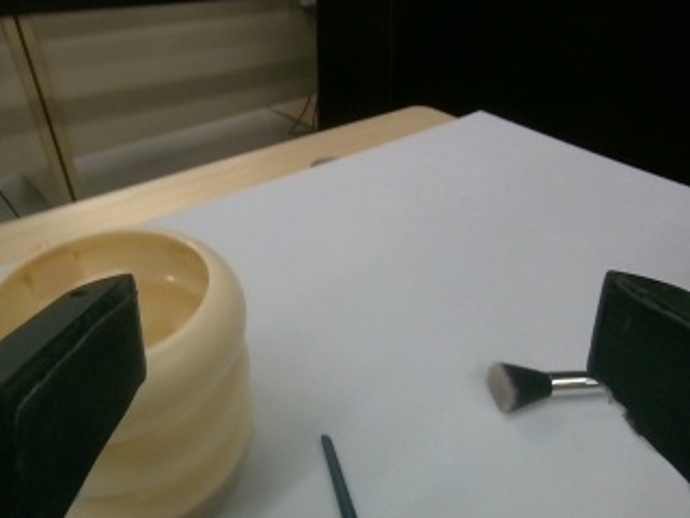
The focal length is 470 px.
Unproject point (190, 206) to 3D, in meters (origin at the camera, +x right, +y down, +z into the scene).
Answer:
(-0.148, -0.051, 0.440)

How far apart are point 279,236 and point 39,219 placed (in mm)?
226

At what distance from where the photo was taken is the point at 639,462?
244 mm

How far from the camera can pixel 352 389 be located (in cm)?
26.4

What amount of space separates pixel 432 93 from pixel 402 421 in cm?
130.5

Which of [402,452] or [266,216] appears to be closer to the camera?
[402,452]

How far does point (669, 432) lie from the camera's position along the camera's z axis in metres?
0.076

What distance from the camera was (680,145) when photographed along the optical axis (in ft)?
3.005

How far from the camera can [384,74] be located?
1.493 m

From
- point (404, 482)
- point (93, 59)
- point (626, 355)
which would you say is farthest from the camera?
point (93, 59)

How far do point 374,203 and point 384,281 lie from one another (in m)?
0.109

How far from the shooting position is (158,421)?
15.5cm

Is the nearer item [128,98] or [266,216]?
[266,216]

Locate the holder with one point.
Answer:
(154, 357)

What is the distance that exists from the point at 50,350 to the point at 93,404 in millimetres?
13

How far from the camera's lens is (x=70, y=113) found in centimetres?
127.1

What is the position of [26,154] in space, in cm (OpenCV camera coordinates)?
(-86.7, -28.5, 122.1)

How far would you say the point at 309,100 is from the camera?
2091 mm
